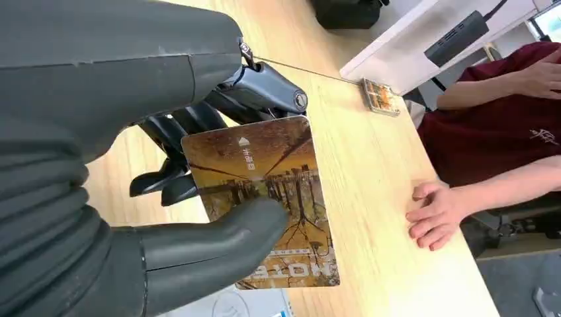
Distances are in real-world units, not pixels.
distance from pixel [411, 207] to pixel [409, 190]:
1.2 inches
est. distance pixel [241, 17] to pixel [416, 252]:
15.9 inches
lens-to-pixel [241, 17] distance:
14.9 inches
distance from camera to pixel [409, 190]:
18.0 inches
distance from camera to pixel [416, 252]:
15.5 inches
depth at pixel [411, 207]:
17.3 inches
